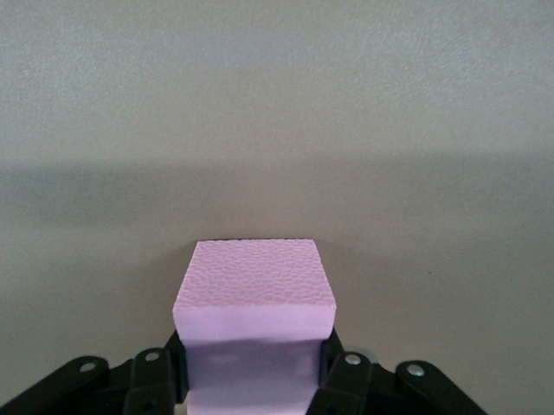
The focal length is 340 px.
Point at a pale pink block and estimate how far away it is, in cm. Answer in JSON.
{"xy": [254, 309], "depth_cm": 11.4}
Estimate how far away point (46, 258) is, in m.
0.174
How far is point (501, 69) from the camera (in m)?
0.154
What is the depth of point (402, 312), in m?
0.186
